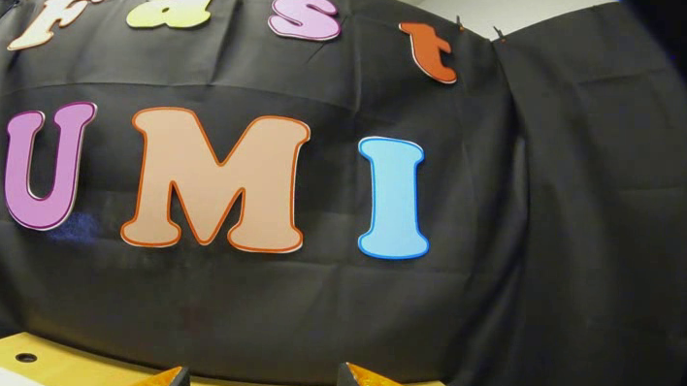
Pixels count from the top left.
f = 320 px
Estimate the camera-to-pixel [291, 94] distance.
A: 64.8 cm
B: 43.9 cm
A
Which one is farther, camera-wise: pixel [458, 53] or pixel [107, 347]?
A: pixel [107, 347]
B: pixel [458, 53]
B
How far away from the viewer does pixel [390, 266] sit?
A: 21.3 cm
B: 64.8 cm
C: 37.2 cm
B
